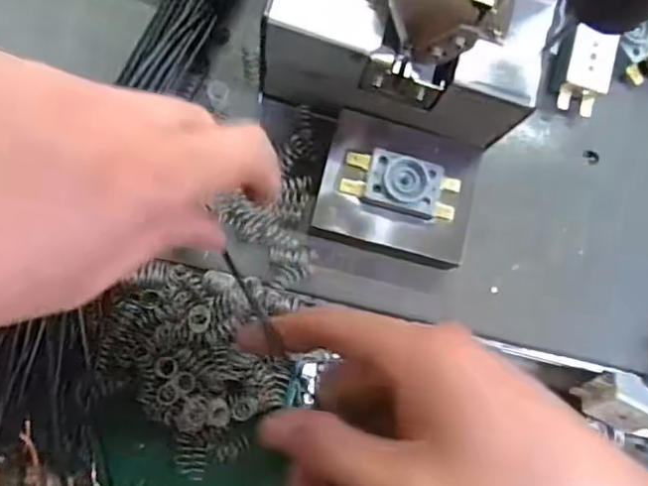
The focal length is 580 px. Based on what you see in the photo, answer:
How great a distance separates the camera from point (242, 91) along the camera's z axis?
320mm

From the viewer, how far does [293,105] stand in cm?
32.0

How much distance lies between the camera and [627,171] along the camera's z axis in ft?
1.12

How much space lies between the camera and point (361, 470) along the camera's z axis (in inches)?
7.45

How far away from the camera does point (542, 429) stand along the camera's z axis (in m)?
0.18

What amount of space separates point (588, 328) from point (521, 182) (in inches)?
3.67

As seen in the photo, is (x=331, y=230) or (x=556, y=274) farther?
(x=556, y=274)

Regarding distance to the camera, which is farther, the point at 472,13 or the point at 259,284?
the point at 259,284

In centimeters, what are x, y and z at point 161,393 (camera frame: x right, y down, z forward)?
(-8.5, 7.9, 30.8)

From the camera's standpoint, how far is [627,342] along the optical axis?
32.9 cm

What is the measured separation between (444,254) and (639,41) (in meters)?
0.18

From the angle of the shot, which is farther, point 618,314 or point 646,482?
point 618,314

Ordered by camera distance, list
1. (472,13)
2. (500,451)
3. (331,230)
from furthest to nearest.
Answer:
(331,230) > (472,13) > (500,451)

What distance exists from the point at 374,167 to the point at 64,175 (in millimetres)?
166

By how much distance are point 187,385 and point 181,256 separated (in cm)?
6.8

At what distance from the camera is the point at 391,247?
11.64 inches

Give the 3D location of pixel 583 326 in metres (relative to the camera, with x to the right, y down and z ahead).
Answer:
(0.151, 0.049, 0.330)

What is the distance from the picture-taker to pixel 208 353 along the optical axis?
30.2cm

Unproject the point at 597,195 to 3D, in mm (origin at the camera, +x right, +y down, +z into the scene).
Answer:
(163, -28, 339)

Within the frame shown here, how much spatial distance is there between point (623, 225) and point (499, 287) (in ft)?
0.30

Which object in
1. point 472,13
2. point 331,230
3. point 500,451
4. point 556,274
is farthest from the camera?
point 556,274

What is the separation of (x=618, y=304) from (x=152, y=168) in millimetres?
283

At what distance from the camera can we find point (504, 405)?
0.18 metres
